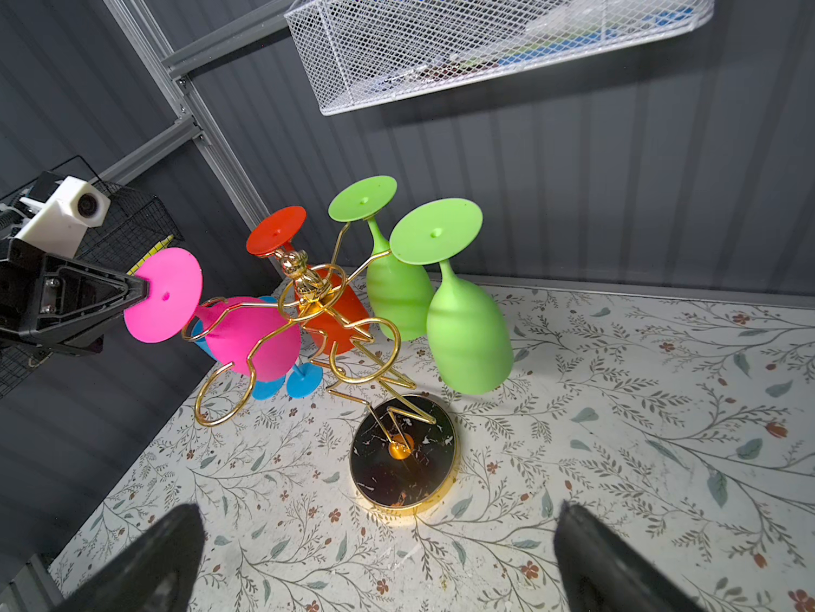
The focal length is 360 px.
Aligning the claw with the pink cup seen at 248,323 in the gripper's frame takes 125 mm to the left and 80 mm down.
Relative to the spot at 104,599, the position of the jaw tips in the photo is higher.
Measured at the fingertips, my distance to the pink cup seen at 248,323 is 299 mm.
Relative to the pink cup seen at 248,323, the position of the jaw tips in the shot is lower.
